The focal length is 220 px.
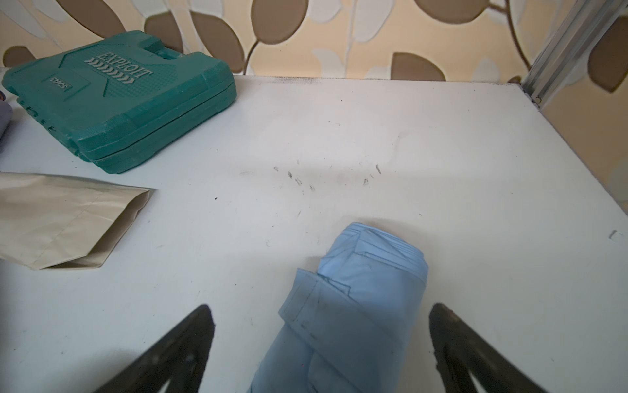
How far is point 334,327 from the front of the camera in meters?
0.119

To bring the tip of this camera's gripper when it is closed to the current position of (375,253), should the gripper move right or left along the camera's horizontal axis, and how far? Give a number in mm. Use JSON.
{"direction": "right", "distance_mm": 36}

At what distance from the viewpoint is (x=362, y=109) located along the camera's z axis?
1.076ft

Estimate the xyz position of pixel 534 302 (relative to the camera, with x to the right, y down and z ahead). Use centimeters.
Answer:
(16.2, 7.7, 16.5)

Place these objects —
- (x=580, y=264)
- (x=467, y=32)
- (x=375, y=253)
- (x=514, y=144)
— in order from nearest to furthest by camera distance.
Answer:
(x=375, y=253)
(x=580, y=264)
(x=514, y=144)
(x=467, y=32)

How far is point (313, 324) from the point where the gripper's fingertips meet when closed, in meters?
0.032

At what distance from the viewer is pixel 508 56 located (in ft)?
1.178

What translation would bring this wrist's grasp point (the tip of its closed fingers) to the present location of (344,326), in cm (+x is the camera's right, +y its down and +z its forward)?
(1.3, 1.7, 2.4)

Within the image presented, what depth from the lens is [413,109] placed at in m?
0.325

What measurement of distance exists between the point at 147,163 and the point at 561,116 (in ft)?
1.874

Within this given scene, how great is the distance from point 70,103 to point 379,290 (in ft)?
1.201

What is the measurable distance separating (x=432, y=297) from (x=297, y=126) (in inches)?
9.52

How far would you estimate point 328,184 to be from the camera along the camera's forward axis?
0.785 feet

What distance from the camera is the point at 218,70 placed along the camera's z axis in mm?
295

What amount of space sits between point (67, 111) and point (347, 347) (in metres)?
0.347

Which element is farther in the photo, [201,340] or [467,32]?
[467,32]

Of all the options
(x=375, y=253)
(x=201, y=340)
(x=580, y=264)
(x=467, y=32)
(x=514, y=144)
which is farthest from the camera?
(x=467, y=32)

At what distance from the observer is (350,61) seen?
401mm

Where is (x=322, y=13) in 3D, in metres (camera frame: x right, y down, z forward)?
(0.006, -0.269, 0.355)

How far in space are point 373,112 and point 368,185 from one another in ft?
0.451

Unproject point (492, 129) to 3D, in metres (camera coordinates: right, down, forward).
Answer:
(0.230, -0.078, 0.291)

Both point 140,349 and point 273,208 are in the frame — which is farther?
point 273,208

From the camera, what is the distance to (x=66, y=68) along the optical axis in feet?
0.984

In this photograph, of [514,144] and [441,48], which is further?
[441,48]

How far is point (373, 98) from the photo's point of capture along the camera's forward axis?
348 mm

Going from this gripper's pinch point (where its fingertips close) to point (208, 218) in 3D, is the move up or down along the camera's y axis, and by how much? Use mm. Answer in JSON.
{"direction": "up", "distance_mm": 27}

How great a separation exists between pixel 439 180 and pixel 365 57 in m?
0.267
